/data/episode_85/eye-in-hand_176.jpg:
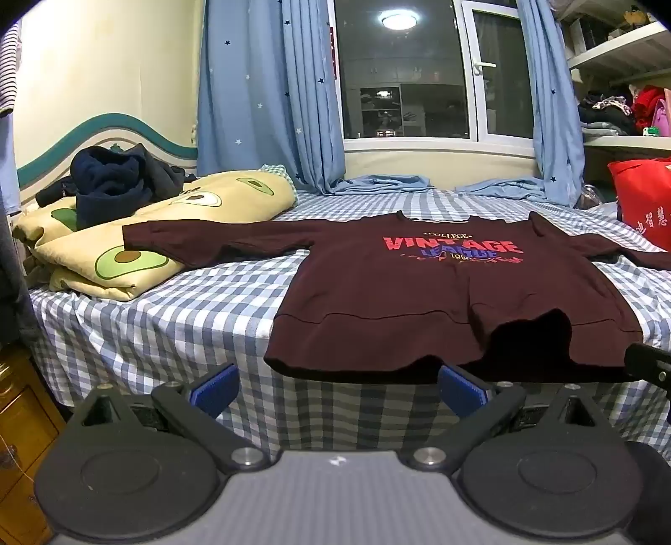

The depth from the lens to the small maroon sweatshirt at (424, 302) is 33.5 cm.
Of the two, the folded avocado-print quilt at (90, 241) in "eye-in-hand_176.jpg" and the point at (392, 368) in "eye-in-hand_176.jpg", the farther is the folded avocado-print quilt at (90, 241) in "eye-in-hand_176.jpg".
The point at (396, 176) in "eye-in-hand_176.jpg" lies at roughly 164.8 cm from the camera.
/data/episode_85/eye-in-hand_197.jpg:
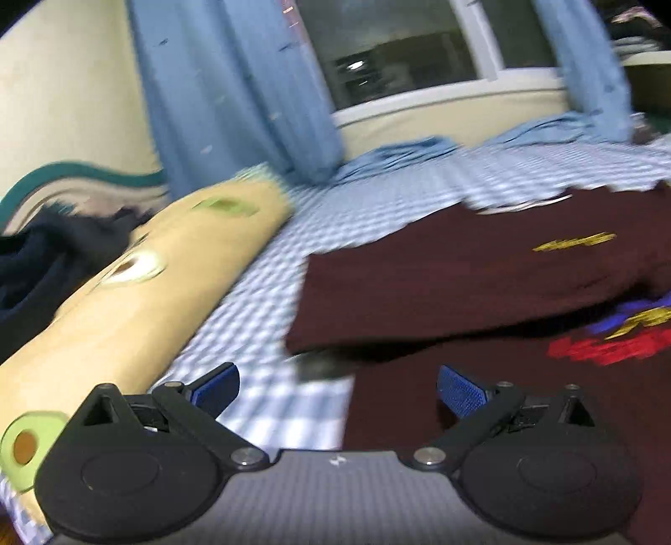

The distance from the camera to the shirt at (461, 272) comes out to 31.7 cm.
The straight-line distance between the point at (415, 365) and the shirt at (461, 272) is 14.9 cm.
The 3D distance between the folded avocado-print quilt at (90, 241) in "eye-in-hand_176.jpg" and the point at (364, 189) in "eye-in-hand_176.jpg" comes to 132.2 cm.
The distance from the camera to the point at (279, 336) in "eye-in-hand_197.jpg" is 33.7 cm.
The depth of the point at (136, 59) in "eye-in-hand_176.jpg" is 104.2 cm.
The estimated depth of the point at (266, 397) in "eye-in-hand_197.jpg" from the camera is 25.3 cm.
